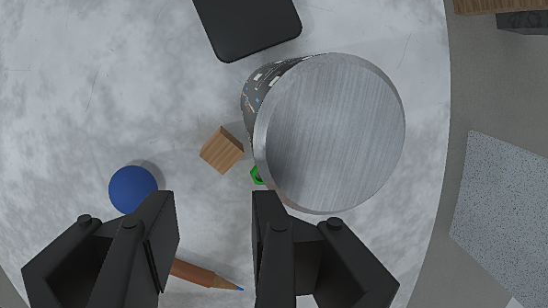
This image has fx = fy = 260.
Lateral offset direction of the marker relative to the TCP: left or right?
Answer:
left
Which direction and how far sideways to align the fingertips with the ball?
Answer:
left by 72 mm
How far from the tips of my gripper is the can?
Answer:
~51 mm
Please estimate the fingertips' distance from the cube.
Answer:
~101 mm
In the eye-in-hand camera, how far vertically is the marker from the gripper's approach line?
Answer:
down by 143 mm
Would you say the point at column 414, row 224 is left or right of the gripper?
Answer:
right
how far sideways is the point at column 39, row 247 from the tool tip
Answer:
left by 246 mm
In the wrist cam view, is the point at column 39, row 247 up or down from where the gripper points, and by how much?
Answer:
down by 147 mm
